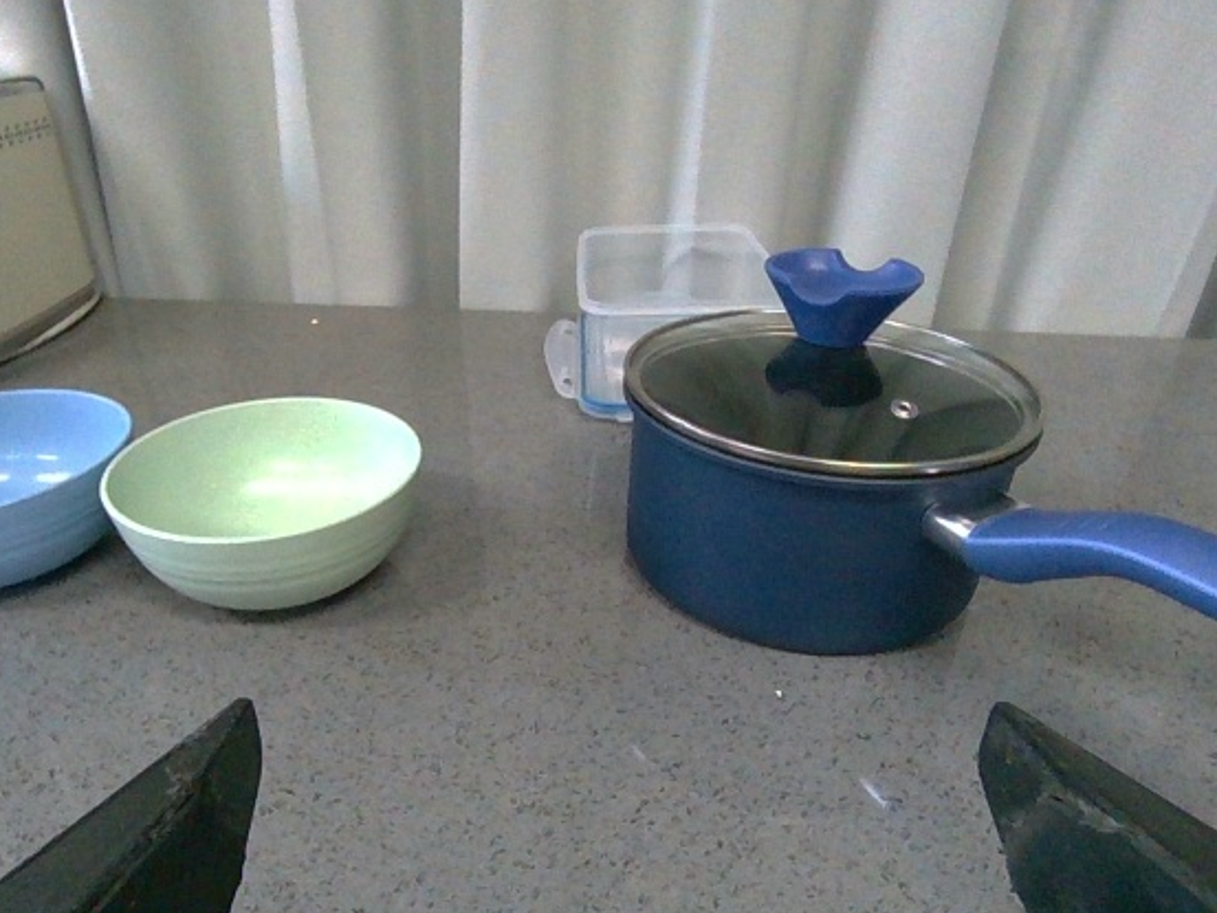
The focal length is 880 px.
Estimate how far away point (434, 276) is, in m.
0.76
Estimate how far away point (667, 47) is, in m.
0.64
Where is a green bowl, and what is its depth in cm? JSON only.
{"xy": [262, 504], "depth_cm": 43.0}
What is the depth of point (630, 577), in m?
0.40
